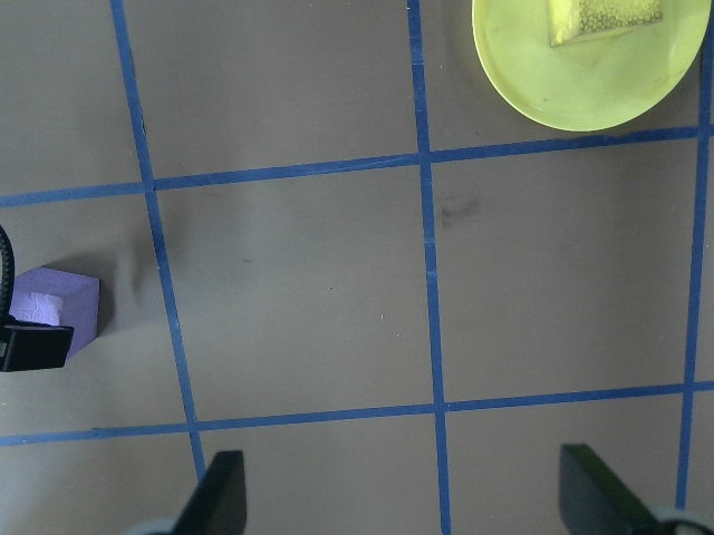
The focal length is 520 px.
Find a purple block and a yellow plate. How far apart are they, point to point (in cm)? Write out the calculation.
Purple block: at (55, 311), depth: about 42.5 cm
Yellow plate: at (536, 78), depth: about 42.8 cm
Gap across the image: about 44.3 cm
Depth gap = 42.8 - 42.5 = 0.3 cm
Straight-line distance = sqrt(gap across the image^2 + depth gap^2) = sqrt(44.3^2 + 0.3^2) = 44.3 cm
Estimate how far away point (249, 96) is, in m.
0.44
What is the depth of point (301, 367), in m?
0.50
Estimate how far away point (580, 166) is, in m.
0.45
